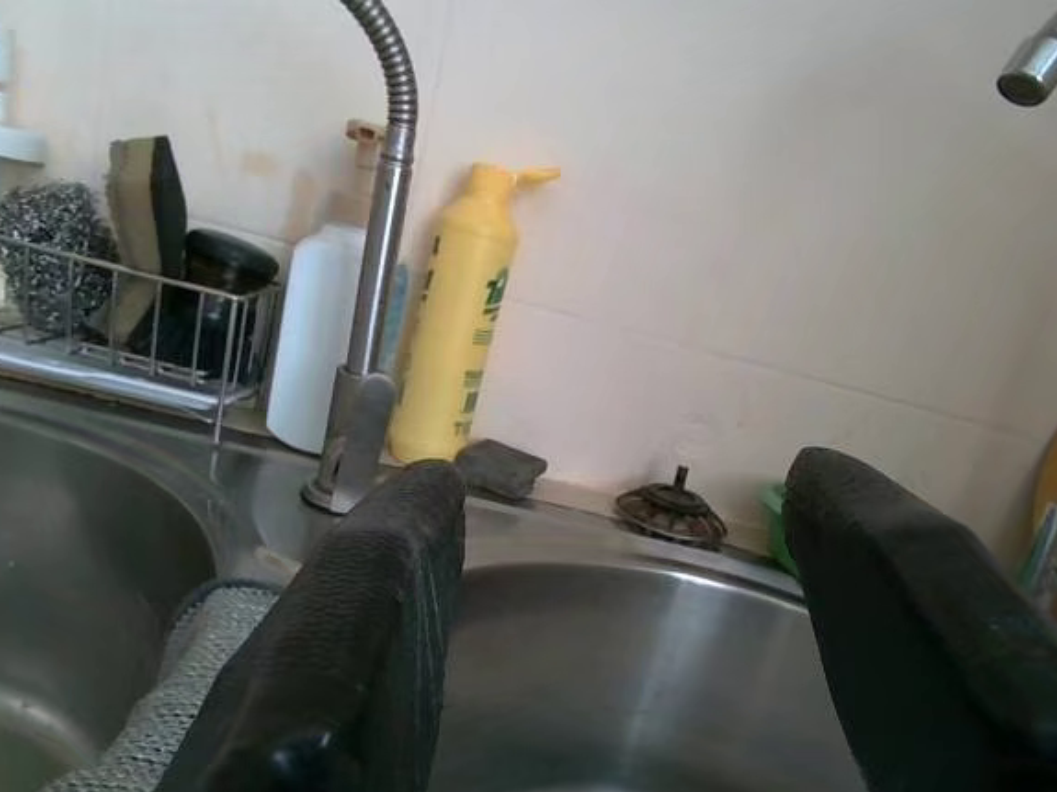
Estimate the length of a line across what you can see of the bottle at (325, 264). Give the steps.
Real size ~ 19.2 cm
Edges: (294, 447), (351, 121)
Size in the image = sqrt((351 - 294)**2 + (447 - 121)**2) = 331 px
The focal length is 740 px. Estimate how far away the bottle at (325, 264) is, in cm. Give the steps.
Depth = focal length * real size / size in the image = 740 * 19.2 / 331 = 42.9 cm
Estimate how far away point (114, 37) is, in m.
0.447
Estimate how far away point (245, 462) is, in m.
0.420
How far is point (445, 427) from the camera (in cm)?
46.7
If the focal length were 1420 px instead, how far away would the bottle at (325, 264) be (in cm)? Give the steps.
Depth = focal length * real size / size in the image = 1420 * 19.2 / 331 = 82.4 cm
